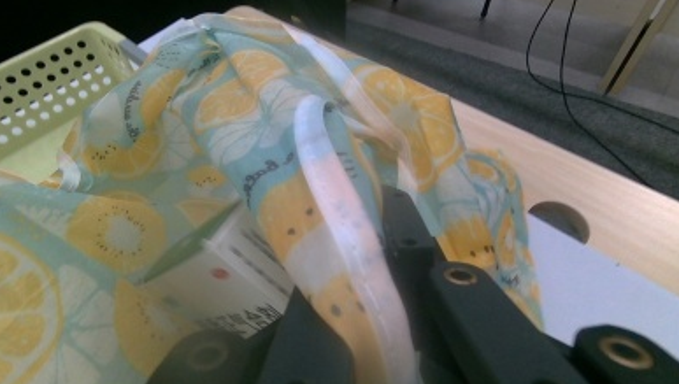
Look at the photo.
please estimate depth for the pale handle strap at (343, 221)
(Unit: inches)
About 2.8 inches.
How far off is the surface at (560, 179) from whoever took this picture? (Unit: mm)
About 352 millimetres.
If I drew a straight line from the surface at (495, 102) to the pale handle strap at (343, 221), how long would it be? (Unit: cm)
About 140.8 centimetres.
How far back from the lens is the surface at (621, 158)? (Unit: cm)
About 115.1 centimetres.
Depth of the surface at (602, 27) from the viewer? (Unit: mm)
About 1499 millimetres.
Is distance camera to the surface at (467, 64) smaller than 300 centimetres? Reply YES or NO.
YES.
